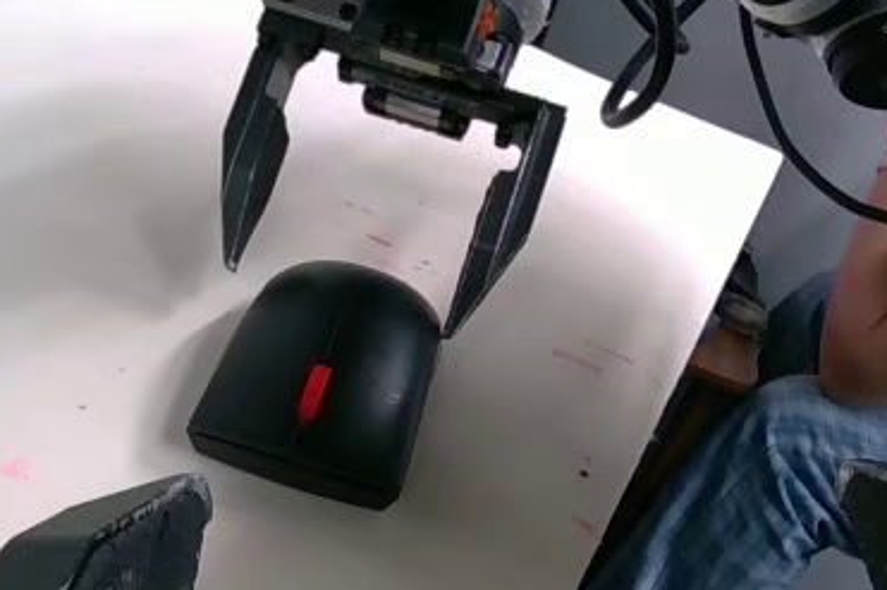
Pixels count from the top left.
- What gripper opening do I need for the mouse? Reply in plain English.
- I'd estimate 2.2 in.
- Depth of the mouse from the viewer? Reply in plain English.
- It's roughly 9.6 in from the lens.
